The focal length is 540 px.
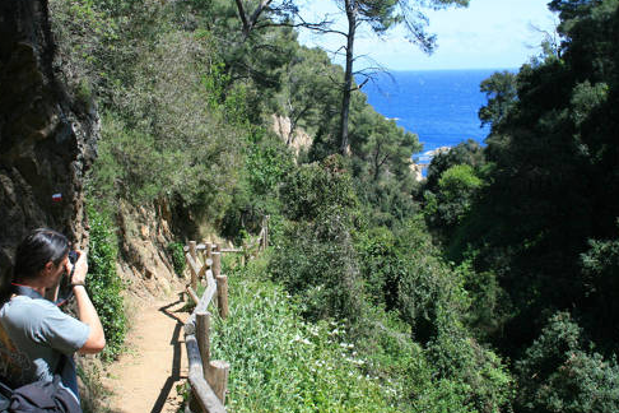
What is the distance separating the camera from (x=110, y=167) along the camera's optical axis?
386 inches

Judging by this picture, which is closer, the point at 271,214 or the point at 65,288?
the point at 65,288

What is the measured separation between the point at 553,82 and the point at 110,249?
2367cm

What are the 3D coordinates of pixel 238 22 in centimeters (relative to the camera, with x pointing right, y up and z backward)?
(-311, 809, -2366)

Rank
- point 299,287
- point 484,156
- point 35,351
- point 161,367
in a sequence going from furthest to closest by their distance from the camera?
point 484,156, point 299,287, point 161,367, point 35,351

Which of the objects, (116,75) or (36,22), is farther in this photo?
(116,75)

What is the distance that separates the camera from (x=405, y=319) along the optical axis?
13787 millimetres

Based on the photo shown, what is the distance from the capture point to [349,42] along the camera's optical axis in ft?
66.5

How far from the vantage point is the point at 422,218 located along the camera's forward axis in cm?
3157

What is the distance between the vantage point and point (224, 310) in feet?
22.5

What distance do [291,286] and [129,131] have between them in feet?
16.6

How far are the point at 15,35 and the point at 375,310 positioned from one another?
9.72 m

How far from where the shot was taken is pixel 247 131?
19848 millimetres

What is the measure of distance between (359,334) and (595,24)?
20459 mm

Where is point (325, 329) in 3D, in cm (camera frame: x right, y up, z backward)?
(25, -193, -854)

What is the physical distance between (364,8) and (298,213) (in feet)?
30.1

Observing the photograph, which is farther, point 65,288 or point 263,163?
point 263,163

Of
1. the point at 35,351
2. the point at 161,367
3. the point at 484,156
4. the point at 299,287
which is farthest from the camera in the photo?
the point at 484,156

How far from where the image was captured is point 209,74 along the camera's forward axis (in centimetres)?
1874

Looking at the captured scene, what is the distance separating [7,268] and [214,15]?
19962mm

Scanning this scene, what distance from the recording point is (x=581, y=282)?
14.9m

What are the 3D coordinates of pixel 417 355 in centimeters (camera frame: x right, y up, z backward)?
(238, -328, -1203)

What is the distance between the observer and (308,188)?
1472cm
